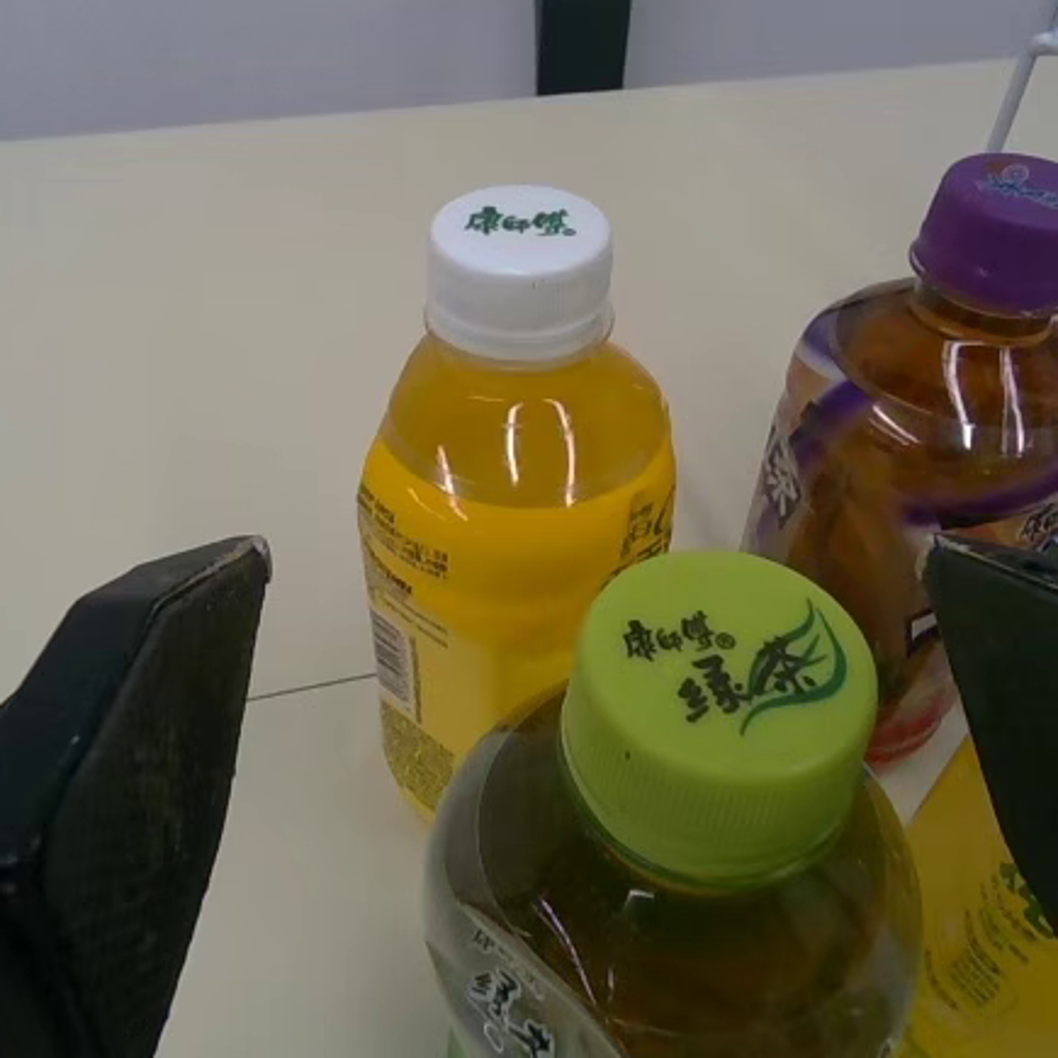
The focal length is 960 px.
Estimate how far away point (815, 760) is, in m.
0.08
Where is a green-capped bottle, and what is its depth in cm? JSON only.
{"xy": [672, 874], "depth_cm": 9.2}
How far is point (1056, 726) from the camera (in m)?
0.08
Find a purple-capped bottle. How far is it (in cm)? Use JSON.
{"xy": [942, 407], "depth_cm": 18.0}
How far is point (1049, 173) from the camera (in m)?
0.17
